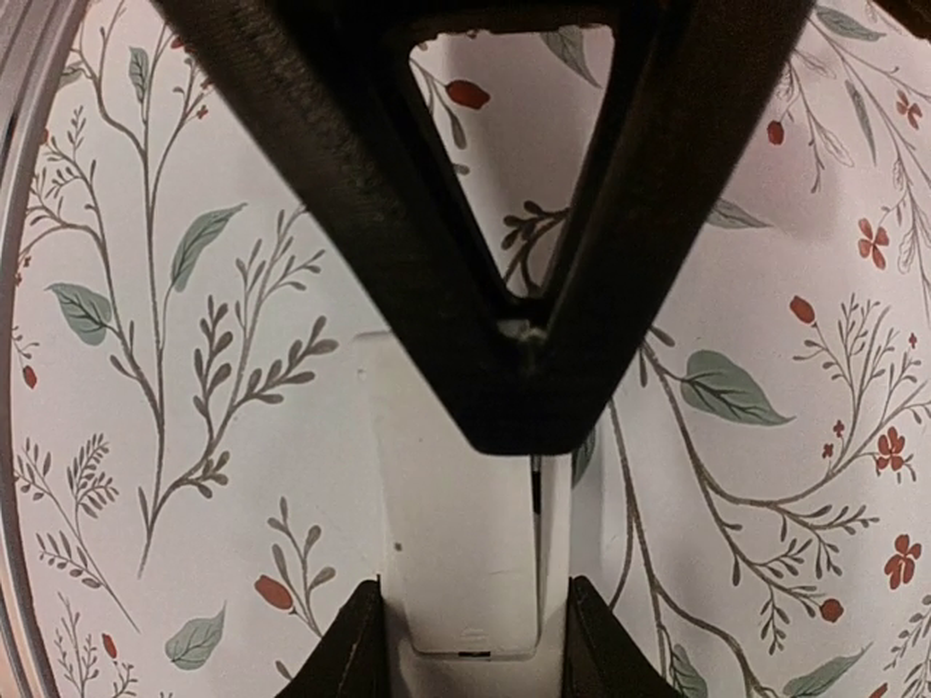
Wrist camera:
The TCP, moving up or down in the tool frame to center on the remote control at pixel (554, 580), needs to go 16 mm up.
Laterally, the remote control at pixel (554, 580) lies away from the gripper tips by 14 mm to the right.
